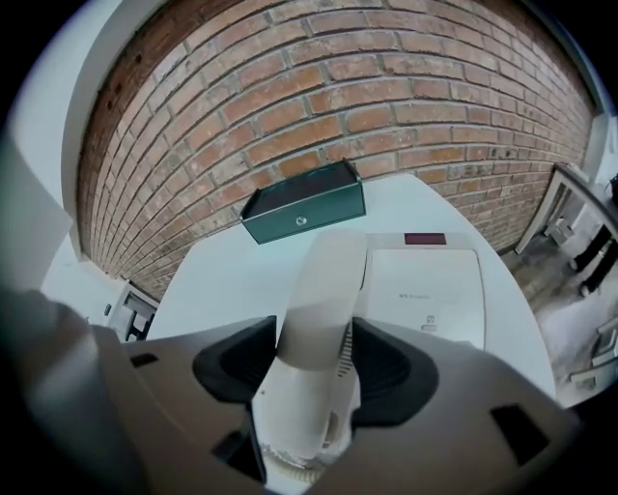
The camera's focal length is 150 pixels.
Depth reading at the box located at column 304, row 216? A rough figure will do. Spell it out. Twenty-eight centimetres
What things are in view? A green box with a lock, a white device with a dark red display, a curved white object, a white table, a brick wall, gripper jaws and a person's legs.
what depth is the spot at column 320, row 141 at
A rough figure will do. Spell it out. Thirty centimetres
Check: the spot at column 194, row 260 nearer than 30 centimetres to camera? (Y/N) N
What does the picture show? A gripper's jaws are around a curved white object on a white table, with a green box and a brick wall behind it.
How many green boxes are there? One green box.
